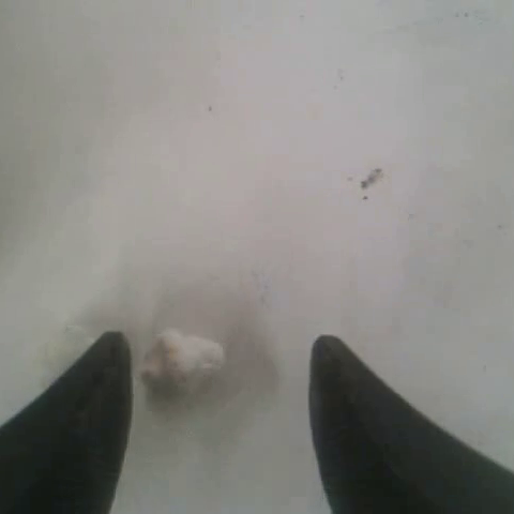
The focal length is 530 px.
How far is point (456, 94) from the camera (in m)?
0.149
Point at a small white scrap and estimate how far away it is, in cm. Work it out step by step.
Position in the image: (181, 363)
Opposite edges: (145, 355), (214, 375)
Apparent size = sqrt((214 - 145)^2 + (375 - 355)^2) = 72 px
Real size: about 1.9 cm
Depth = focal length * real size / apparent size = 530 * 1.9 / 72 = 14.0 cm
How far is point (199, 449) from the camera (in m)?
0.138
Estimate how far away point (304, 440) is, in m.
0.139
